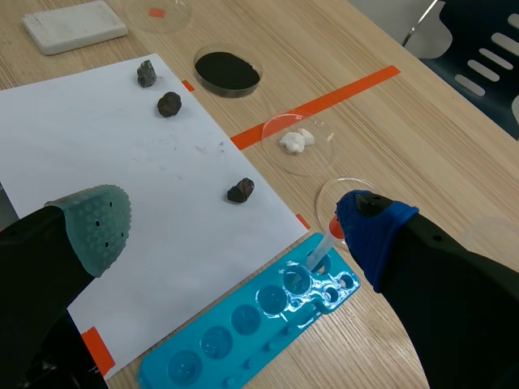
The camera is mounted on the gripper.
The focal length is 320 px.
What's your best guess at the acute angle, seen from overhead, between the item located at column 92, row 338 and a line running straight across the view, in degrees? 53
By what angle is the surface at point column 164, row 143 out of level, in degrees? 0
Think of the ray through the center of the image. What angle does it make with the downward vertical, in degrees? 32
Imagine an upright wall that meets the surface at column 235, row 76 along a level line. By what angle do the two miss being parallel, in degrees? 89
